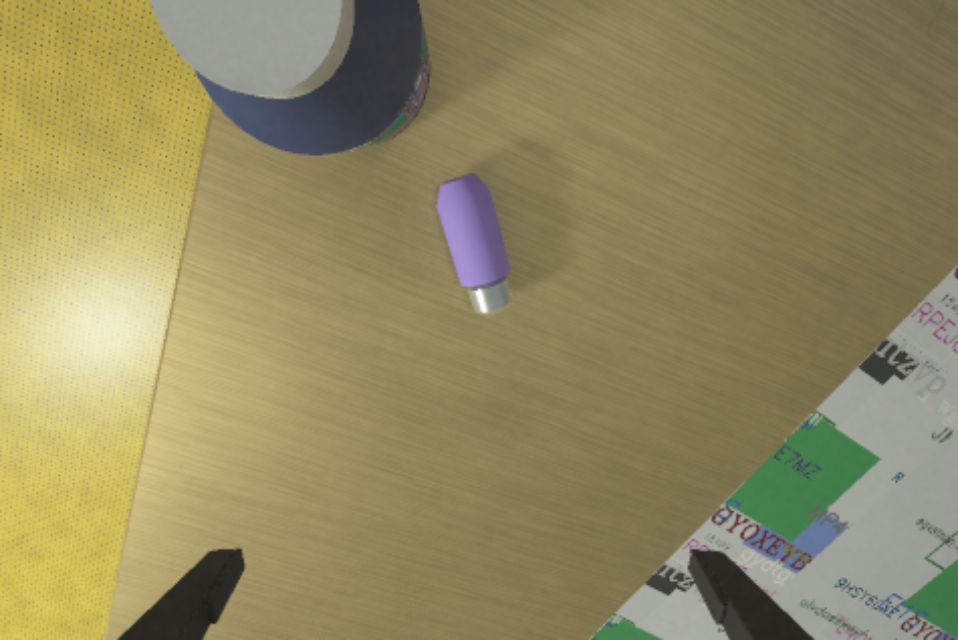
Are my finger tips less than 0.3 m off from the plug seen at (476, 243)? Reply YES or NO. YES
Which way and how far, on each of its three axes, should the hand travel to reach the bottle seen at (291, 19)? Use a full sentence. The displacement from the fingertips to the bottle seen at (291, 19) in the end-effector frame is 0.028 m to the left, 0.094 m up and 0.017 m forward.
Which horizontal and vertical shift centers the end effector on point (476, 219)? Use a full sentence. Before approaching point (476, 219), the arm must first move 0.004 m to the right and 0.050 m up.
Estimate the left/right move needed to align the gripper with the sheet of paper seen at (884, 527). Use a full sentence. Lining my fingers up with the sheet of paper seen at (884, 527) takes a sideways move of 0.218 m to the right.
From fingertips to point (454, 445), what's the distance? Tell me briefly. The separation between the fingertips and point (454, 445) measures 0.150 m.
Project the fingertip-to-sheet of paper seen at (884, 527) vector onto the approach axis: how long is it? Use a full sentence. The sheet of paper seen at (884, 527) lies ahead of the gripper tips, along the gripper axis, by 0.148 m.
